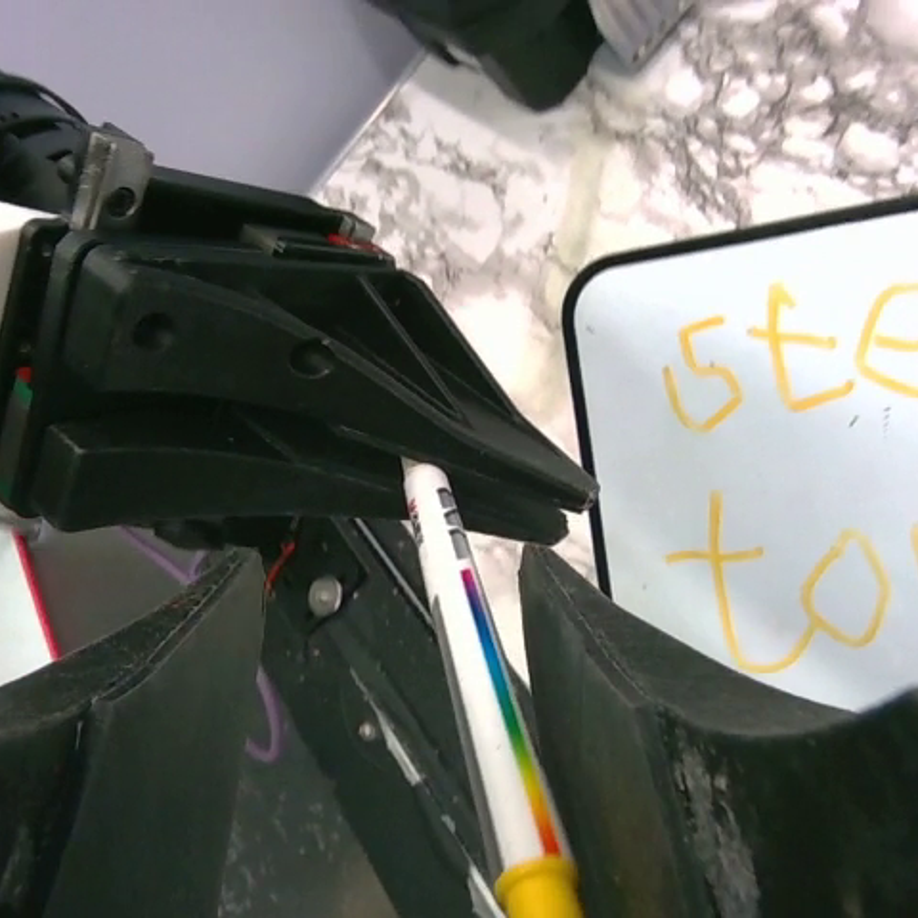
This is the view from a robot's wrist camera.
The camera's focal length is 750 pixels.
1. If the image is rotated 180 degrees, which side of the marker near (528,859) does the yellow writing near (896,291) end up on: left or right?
left
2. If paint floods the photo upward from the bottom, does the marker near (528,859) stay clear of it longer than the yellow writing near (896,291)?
no
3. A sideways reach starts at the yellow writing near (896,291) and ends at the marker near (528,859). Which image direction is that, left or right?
left
